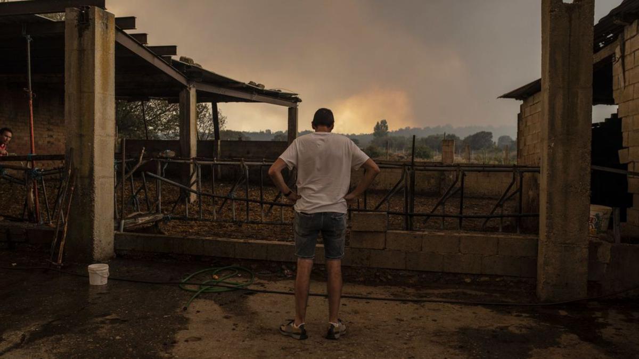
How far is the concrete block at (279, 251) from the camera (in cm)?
609.8
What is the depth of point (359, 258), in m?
5.957
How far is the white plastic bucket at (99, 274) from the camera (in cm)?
544.9
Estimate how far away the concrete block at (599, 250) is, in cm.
530.5
